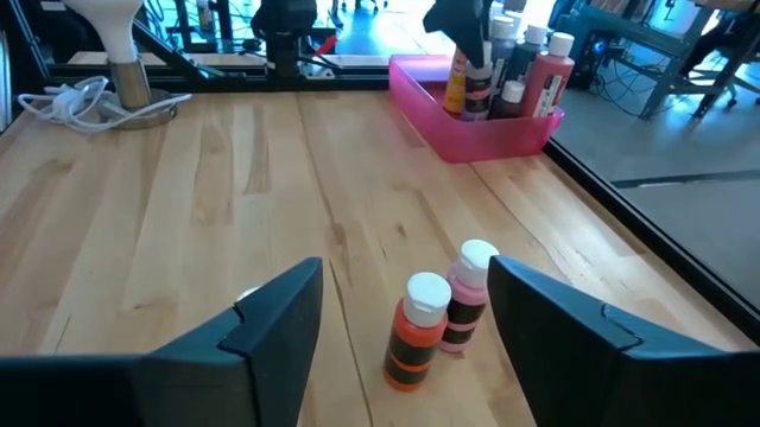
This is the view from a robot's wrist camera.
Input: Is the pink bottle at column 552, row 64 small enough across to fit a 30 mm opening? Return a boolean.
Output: False
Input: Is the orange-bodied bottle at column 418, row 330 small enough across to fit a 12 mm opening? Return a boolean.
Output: False
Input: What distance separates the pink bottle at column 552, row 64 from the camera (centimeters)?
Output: Maybe 49.3 cm.
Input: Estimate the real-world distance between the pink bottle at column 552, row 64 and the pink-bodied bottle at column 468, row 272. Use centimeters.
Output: It's about 36.8 cm.
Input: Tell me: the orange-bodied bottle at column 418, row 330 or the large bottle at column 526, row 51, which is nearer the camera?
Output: The orange-bodied bottle is nearer the lens.
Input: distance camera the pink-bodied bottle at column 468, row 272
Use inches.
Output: 10.1 in or so.
